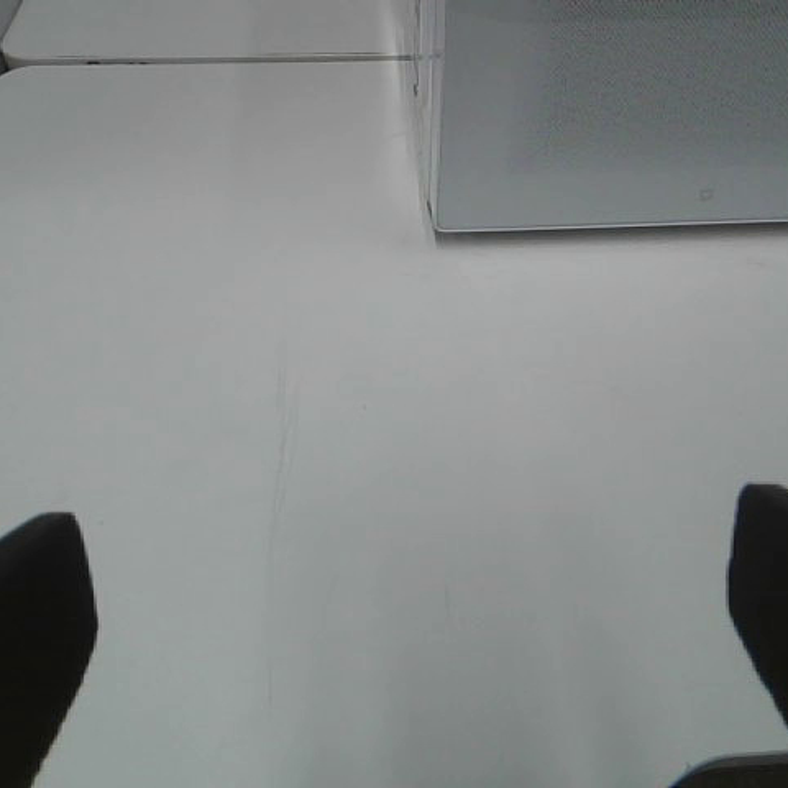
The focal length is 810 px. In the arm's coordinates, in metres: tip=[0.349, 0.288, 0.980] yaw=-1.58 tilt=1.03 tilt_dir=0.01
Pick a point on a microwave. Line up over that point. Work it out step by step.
Microwave: pixel (570, 114)
Spot straight below the gripper: below the picture
Gap right in the picture ~ 0.088 m
Gap up in the picture ~ 0.343 m
Picture right, in the arm's axes = (cos(yaw), sin(yaw)) = (cos(-1.58), sin(-1.58)) = (-0.009, -1.000)
Picture up, in the arm's axes = (-sin(yaw), cos(yaw)) = (1.000, -0.009)
Move = gap right * picture right + gap up * picture up = 0.088 * (-0.009, -1.000) + 0.343 * (1.000, -0.009) = (0.342, -0.091) m
Goal = tip + move = (0.349, 0.288) + (0.342, -0.091) = (0.691, 0.197) m
Distance to move = sqrt(0.342**2 + (-0.091)**2) = 0.354 m
Lined up already (within 0.02 m)? 0.354 >= 0.02, so no
